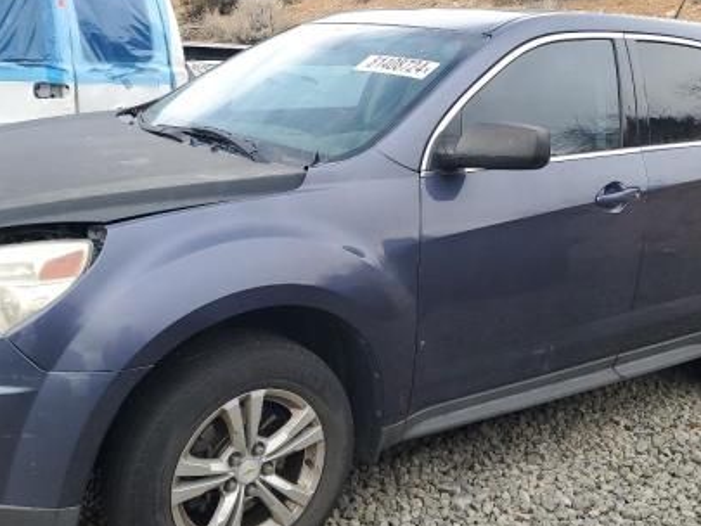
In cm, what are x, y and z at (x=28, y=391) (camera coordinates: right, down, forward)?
(-82, 33, 238)

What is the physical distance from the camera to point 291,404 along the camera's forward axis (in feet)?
9.38

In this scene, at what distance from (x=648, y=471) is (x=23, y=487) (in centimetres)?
246

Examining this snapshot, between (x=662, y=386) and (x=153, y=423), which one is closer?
(x=153, y=423)

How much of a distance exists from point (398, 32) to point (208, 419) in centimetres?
178

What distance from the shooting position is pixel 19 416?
239cm

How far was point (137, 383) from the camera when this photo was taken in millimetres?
2509

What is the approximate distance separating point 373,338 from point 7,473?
1.14 m

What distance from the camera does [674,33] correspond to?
4.03 metres

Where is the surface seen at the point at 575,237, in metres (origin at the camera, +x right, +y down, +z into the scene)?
(0.82, -0.09, 3.44)

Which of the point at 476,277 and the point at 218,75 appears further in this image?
the point at 218,75

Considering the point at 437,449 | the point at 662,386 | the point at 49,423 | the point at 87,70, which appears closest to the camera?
the point at 49,423

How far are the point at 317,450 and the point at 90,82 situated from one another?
4.37 m

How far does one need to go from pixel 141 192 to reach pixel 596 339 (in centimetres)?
190

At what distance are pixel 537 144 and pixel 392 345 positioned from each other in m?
0.79

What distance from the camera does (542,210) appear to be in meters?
3.33

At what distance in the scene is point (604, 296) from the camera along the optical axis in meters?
3.61

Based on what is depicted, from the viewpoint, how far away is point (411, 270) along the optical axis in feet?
9.88

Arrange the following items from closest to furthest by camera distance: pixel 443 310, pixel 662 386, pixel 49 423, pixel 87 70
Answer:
pixel 49 423, pixel 443 310, pixel 662 386, pixel 87 70

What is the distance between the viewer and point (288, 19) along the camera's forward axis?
1791cm

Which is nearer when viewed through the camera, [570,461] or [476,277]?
[476,277]

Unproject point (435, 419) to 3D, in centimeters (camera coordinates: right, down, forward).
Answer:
(29, 54, 327)

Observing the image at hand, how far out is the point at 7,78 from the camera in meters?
6.19
